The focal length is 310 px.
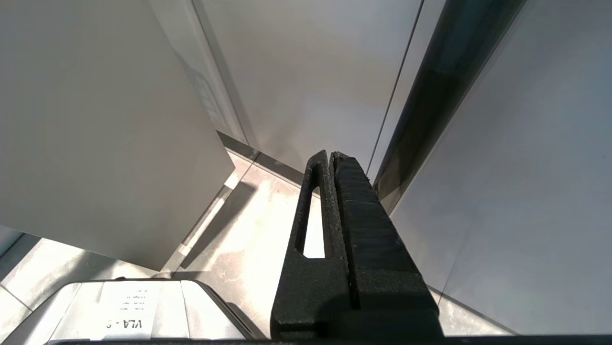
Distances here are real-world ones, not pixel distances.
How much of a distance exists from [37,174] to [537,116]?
523mm

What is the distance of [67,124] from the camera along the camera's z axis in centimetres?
37.2

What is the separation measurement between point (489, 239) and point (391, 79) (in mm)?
255

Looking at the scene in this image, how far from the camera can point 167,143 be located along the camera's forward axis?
559 millimetres

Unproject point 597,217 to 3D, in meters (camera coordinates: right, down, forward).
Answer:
(0.264, 0.039, 0.272)

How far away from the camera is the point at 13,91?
1.016ft

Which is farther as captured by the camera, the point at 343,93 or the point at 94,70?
the point at 343,93

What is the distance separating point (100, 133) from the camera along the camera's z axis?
0.420m

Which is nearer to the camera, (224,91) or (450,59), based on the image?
(450,59)

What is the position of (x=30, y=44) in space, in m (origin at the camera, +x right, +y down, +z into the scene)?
(-0.275, -0.129, 0.304)

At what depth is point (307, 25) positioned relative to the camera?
15.76 inches

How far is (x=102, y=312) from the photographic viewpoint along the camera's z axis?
52.3 centimetres

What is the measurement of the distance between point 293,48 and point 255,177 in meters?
0.532

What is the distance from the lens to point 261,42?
471 millimetres

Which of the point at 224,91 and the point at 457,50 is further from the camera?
the point at 224,91

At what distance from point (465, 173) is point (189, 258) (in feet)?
2.433

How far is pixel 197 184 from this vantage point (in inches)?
28.88

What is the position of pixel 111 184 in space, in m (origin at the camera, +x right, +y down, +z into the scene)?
(-0.310, 0.016, 0.486)

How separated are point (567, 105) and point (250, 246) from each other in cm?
75.4

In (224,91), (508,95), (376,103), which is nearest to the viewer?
(508,95)

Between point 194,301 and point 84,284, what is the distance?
20.9cm

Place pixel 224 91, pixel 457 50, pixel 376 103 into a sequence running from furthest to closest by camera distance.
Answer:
pixel 224 91
pixel 376 103
pixel 457 50

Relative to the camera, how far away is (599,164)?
0.753ft
